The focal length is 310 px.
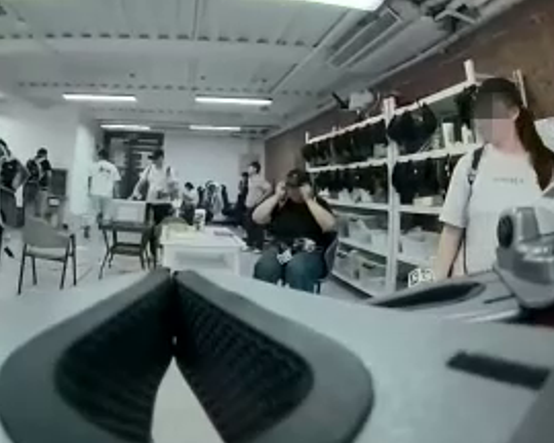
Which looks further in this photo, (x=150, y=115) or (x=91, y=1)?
(x=150, y=115)

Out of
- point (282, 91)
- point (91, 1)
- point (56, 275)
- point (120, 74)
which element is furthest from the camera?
point (282, 91)

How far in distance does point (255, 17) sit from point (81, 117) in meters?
3.067

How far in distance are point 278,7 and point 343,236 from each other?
269.1 centimetres

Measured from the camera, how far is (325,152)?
4191mm

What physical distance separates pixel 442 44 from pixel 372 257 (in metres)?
2.290

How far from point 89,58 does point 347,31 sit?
331.2 centimetres

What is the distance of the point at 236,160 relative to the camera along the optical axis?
4845 mm

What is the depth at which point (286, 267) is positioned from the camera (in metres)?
2.532

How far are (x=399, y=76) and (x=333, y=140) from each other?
3.783 ft

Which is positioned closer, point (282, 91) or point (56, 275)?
point (56, 275)

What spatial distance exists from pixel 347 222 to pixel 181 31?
9.726ft

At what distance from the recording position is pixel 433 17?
93.93 inches

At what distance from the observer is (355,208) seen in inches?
153.65

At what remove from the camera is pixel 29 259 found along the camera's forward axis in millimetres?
3195

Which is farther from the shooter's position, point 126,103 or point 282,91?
point 282,91

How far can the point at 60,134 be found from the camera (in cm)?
373.4

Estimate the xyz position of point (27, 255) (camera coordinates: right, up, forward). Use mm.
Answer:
(-2324, -486, 2433)

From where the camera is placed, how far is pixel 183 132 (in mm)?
4496

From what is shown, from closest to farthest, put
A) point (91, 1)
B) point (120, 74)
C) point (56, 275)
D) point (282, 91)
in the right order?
point (91, 1), point (56, 275), point (120, 74), point (282, 91)

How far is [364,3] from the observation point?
77.62 inches

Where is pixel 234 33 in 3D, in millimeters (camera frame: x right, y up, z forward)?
(-381, 2120, 3099)

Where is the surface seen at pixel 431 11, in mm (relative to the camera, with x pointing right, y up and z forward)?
(1522, 1722, 2388)
